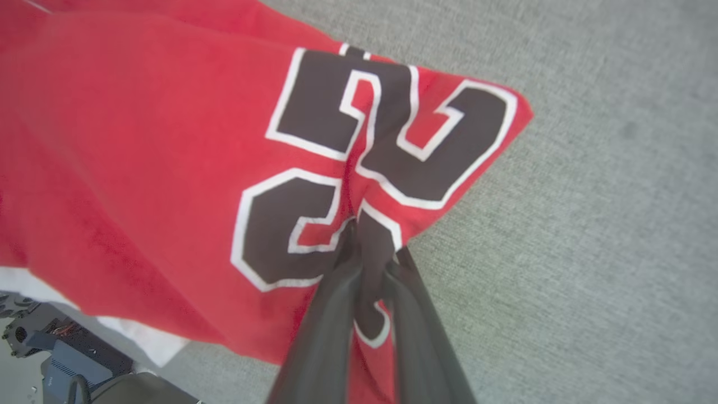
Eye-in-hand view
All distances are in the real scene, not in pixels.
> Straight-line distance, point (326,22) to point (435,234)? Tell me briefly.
Around 3.6 inches, point to point.
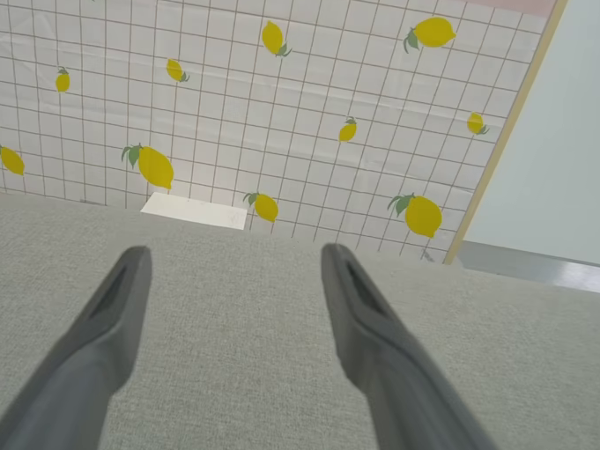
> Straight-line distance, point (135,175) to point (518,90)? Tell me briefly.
Around 31.2 inches, point to point.
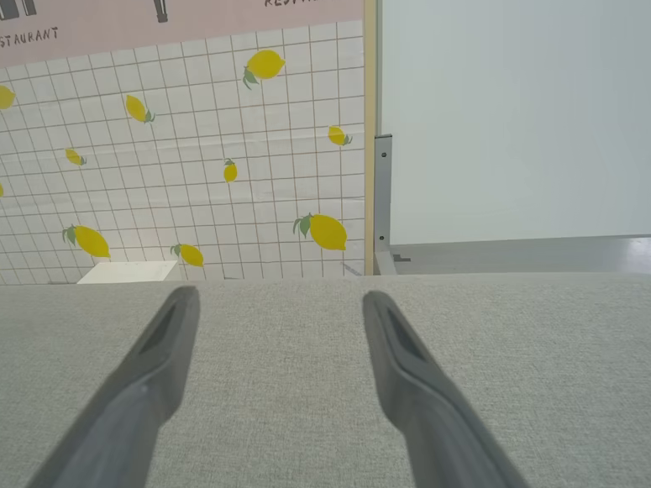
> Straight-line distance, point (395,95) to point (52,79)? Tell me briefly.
Around 30.0 inches, point to point.
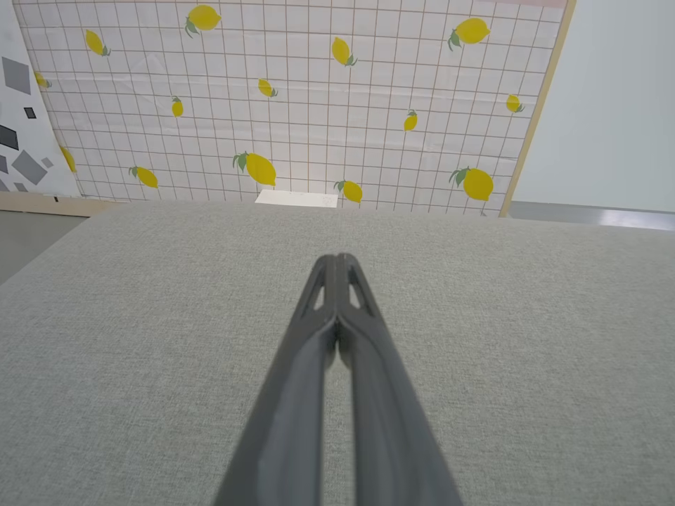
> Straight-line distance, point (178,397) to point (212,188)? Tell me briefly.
Around 34.1 inches, point to point.
